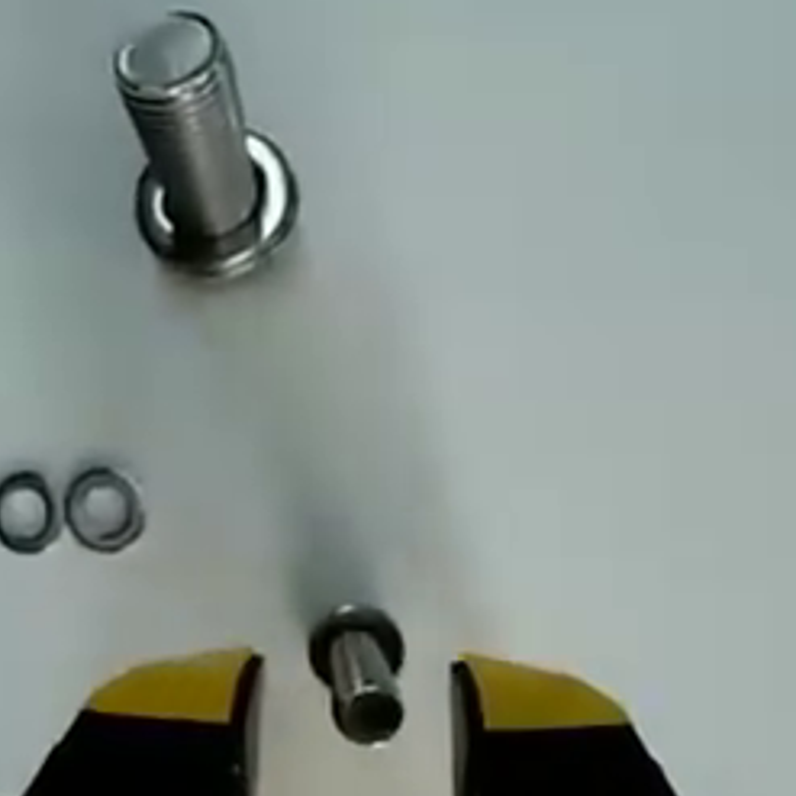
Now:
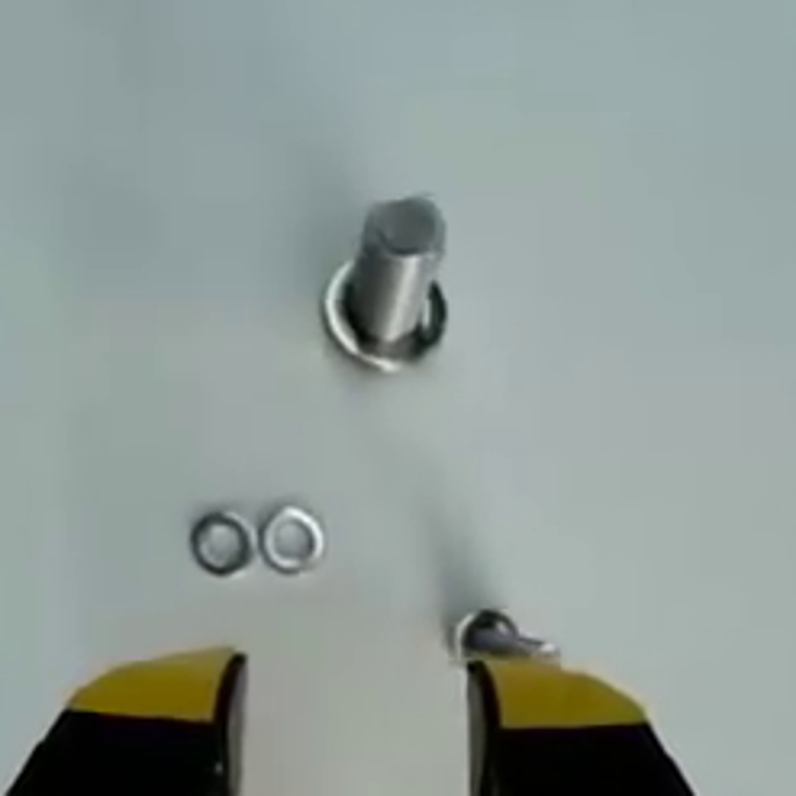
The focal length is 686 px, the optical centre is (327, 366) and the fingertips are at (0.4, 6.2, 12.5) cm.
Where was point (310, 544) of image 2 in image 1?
[129, 512]
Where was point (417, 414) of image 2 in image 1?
[274, 337]
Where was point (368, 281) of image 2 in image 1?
[160, 153]
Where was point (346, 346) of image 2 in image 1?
[166, 251]
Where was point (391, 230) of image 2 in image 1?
[136, 63]
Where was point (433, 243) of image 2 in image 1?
[198, 67]
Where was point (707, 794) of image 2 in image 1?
out of view
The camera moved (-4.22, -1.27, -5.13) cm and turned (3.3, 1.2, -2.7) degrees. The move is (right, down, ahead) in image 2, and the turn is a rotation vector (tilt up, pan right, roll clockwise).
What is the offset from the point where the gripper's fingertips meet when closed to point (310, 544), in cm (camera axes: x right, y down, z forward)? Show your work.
Match in image 1: (129, 512)
Lens distortion: small
Without the rotation = (129, 512) rotated by (-3.3, -1.2, 2.7) degrees = (103, 545)
Parallax in x = 103 - 310 = -207 px
Pixels from centre = 103 - 327 = -224 px
Depth = (focal length · move right - pixels from centre · move ahead) / parallax = (686 · (-4.22) - (-224) · (-5.13)) / (-207) = (-2894.92 - 1149.12) / (-207) = -4044.04 / (-207) = 19.5 cm
Right of the camera = (x - centre x) · depth / focal length = (310 - 327) · 19.5 / 686 = -0.5 cm
Down from the camera = (y - centre y) · depth / focal length = (544 - 366) · 19.5 / 686 = 5.1 cm
Offset = (right, down, depth) - fingertips = (-0.5, 5.1, 19.5) - (0.4, 6.2, 12.5) = (-0.9, -1.1, 7.0) cm
Is that point where the fingertips would close? no
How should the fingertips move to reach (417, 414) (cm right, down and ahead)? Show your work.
Match in image 1: (274, 337)
Lens distortion: small
Without the rotation = (274, 337) rotated by (-3.3, -1.2, 2.7) degrees = (260, 374)
Parallax in x = 260 - 417 = -157 px
Pixels from centre = 260 - 327 = -67 px
Depth = (focal length · move right - pixels from centre · move ahead) / parallax = (686 · (-4.22) - (-67) · (-5.13)) / (-157) = (-2894.92 - 343.71) / (-157) = -3238.63 / (-157) = 20.6 cm
Right of the camera = (x - centre x) · depth / focal length = (417 - 327) · 20.6 / 686 = 2.7 cm
Down from the camera = (y - centre y) · depth / focal length = (414 - 366) · 20.6 / 686 = 1.4 cm
Offset = (right, down, depth) - fingertips = (2.7, 1.4, 20.6) - (0.4, 6.2, 12.5) = (2.3, -4.8, 8.1) cm
Is that point where the fingertips would close? no
